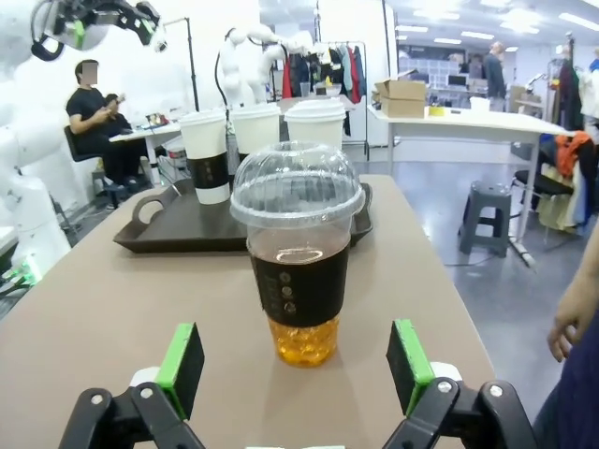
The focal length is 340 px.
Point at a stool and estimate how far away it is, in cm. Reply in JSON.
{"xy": [485, 195], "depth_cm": 184.3}
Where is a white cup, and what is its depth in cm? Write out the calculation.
Position in the image: (314, 121)
Endpoints: (284, 117), (342, 124)
Span in the image = sqrt((342 - 284)^2 + (124 - 117)^2) = 58 px
True span ≈ 8.1 cm
Depth = focal length * true span / span in the image = 340 * 8.1 / 58 = 47.5 cm
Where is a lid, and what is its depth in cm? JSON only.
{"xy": [292, 184], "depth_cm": 19.9}
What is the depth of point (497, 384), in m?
0.085
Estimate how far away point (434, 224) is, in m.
2.379
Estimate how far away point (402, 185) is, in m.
3.210
